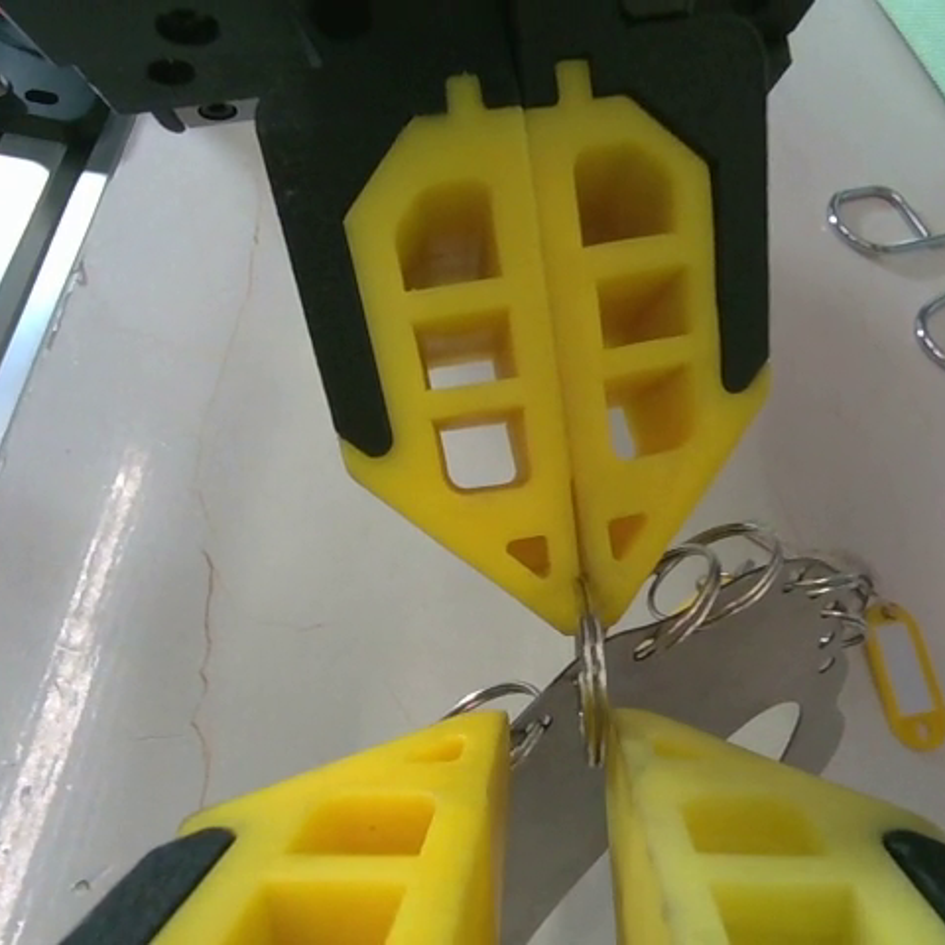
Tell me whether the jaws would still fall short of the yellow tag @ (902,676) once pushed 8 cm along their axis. Yes
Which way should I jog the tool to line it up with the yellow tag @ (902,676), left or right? That's right.
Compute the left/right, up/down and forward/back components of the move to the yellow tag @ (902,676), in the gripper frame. Move 11.6 cm right, 10.5 cm down and 13.2 cm forward.
